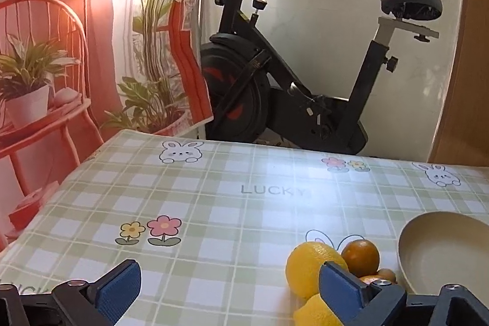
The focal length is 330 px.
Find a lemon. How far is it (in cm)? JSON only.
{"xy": [305, 260], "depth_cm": 28.6}
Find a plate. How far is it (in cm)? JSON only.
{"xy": [443, 248], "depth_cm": 34.5}
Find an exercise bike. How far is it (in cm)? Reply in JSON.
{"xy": [238, 62], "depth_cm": 120.3}
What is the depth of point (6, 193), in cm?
72.0
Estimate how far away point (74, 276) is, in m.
0.319
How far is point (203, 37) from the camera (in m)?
1.367
